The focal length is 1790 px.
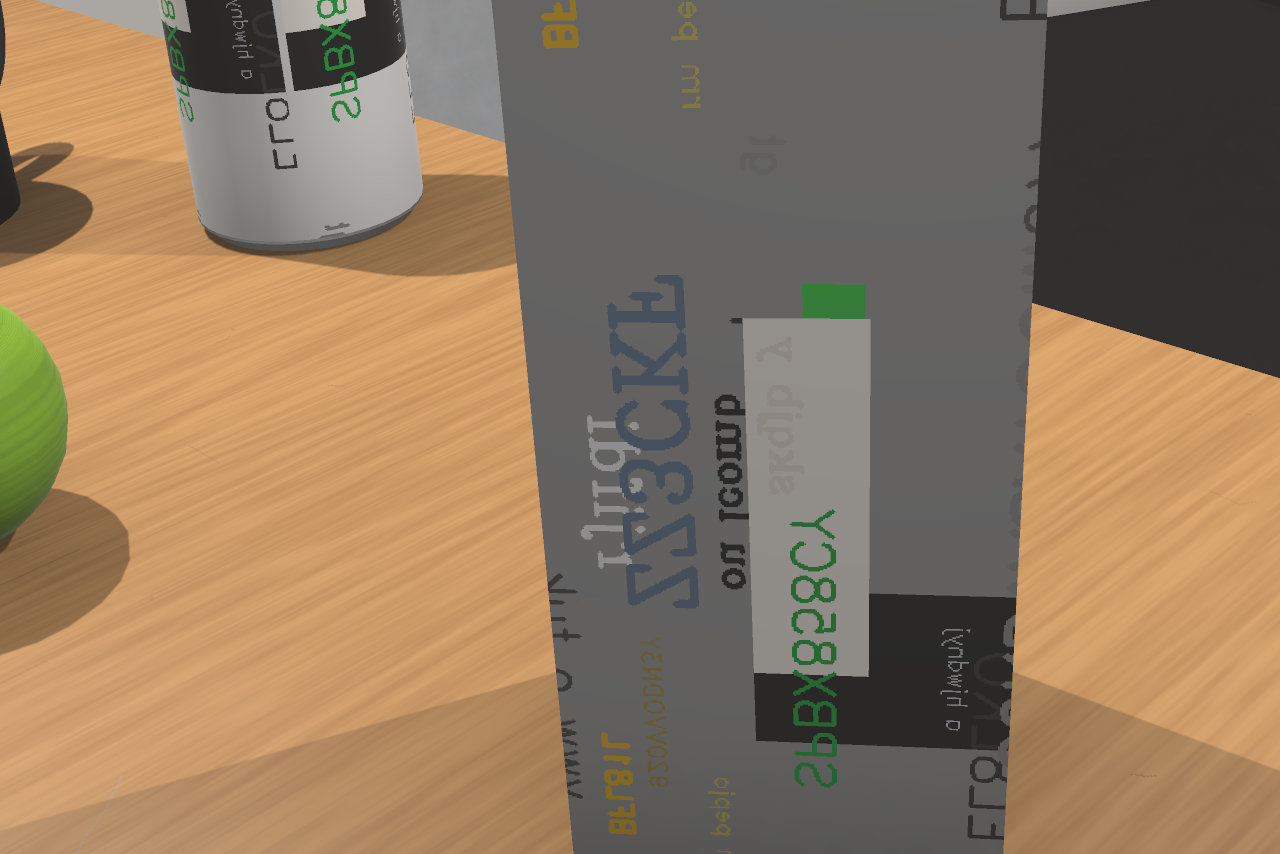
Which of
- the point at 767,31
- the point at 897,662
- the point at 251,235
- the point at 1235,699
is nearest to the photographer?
the point at 767,31

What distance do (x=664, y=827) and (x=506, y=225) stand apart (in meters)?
0.31

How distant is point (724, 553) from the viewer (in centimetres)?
26.6

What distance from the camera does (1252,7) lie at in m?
3.44

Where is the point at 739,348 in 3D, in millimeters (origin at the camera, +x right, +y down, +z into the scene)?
(14, -11, 250)

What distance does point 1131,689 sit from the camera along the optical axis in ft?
1.13

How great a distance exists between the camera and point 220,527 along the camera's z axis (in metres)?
0.42

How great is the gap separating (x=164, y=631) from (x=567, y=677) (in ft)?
0.44

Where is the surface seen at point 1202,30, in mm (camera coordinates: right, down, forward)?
(1047, -738, 3324)

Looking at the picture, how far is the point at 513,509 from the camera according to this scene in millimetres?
416

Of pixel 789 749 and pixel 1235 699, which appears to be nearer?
pixel 789 749

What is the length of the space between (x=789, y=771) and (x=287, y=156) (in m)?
0.32

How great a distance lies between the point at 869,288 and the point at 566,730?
9.1cm

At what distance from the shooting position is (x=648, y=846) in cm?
29.5

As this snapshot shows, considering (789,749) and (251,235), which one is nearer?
(789,749)

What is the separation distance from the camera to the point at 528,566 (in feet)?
1.29

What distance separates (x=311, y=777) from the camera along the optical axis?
0.33m

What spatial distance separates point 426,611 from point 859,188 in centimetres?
17.7

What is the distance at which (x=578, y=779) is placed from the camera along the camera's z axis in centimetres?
29.1

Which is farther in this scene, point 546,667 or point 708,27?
point 546,667

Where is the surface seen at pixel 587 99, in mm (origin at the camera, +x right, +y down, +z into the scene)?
(-7, -43, 235)

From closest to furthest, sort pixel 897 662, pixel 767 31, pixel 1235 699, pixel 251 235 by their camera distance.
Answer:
pixel 767 31, pixel 897 662, pixel 1235 699, pixel 251 235
